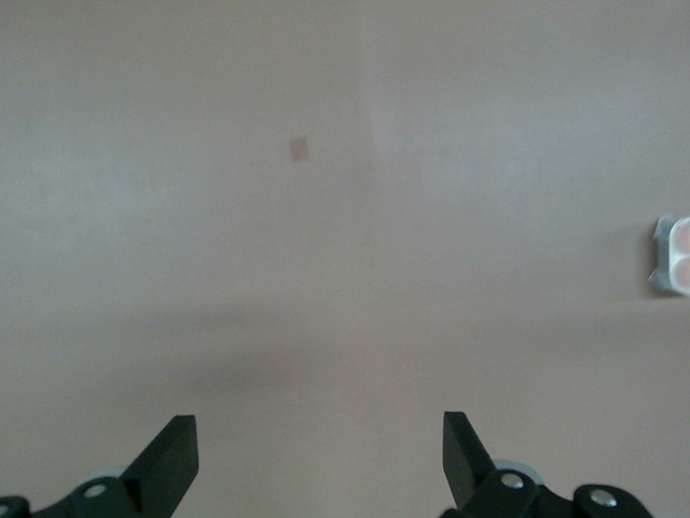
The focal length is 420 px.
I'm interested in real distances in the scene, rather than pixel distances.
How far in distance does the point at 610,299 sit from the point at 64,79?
804mm

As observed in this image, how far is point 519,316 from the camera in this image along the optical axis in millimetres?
579

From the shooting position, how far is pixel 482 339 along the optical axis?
58.3 centimetres

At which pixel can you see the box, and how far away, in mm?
(673, 255), 540 mm

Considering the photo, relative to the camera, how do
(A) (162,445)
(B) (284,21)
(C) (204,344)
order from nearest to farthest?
(A) (162,445), (B) (284,21), (C) (204,344)

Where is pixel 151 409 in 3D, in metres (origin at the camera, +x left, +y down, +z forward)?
(0.286, 0.212, 0.604)

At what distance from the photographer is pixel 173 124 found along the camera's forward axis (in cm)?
56.1

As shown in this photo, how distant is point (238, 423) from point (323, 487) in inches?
6.17

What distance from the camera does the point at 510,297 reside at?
0.576 m

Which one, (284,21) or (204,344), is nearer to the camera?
(284,21)

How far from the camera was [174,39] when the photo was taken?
21.65 inches

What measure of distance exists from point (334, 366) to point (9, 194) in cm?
51.3

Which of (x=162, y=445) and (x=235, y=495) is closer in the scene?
(x=162, y=445)

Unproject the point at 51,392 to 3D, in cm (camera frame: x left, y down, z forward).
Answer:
(43.4, 18.8, 60.4)

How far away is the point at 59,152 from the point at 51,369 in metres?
0.310

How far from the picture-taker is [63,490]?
61.8cm

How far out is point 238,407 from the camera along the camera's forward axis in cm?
60.0

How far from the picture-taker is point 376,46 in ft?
1.790
